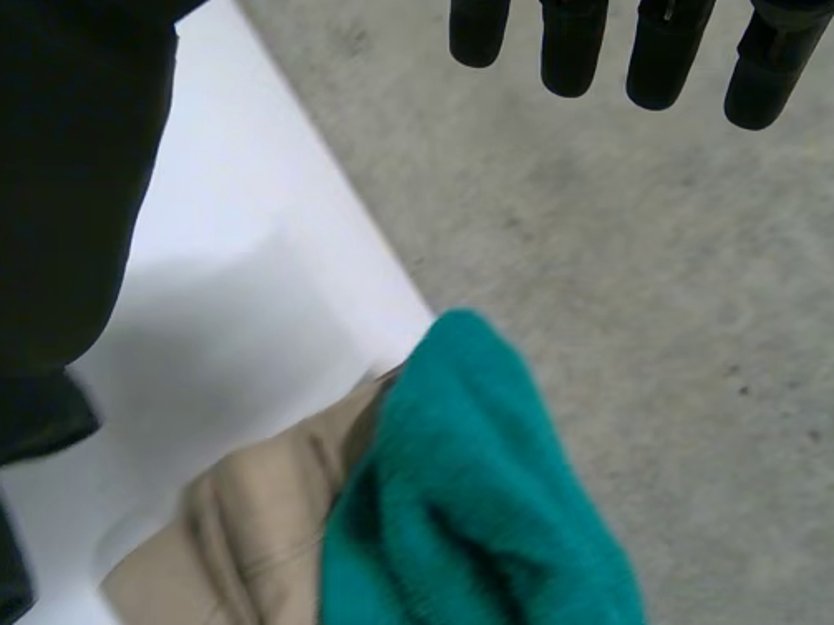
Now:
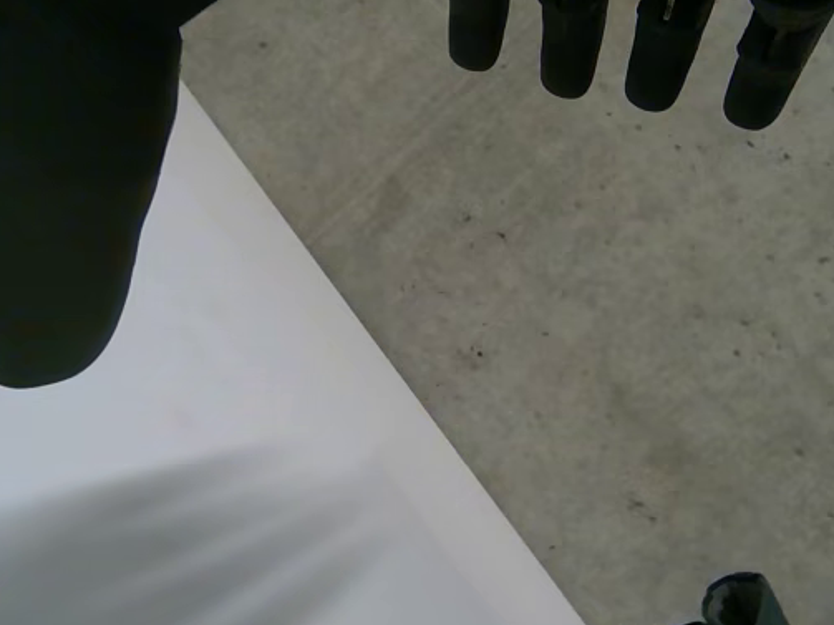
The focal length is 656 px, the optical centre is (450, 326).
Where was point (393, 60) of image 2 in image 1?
out of view
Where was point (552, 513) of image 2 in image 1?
[425, 224]
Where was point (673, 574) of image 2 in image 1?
[538, 295]
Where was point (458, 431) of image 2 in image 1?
[331, 127]
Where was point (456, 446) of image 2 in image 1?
[328, 144]
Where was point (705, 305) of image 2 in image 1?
[623, 2]
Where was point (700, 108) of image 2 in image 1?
out of view
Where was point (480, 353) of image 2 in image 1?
[361, 36]
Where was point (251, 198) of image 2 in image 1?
out of view
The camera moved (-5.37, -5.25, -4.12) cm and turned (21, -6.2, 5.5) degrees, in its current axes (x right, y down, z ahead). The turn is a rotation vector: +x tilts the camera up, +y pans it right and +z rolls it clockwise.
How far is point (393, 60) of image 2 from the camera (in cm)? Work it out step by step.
Same point in image 1: out of view, so can't triangulate
Depth ≈ 67.9 cm
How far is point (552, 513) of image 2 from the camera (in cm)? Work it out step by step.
Same point in image 1: (425, 224)
Lens distortion: small
With the camera's turn undone = (425, 224) rotated by (-21, 6.2, -5.5) degrees = (499, 467)
Disparity in x = 499 - 552 = -53 px
Pixels from centre = 499 - 450 = 49 px
Depth = (focal length * move right - pixels from centre * move ahead) / disparity = (656 * (-5.37) - 49 * (-4.12)) / (-53) = (-3522.72 - (-201.88)) / (-53) = -3320.84 / (-53) = 62.7 cm
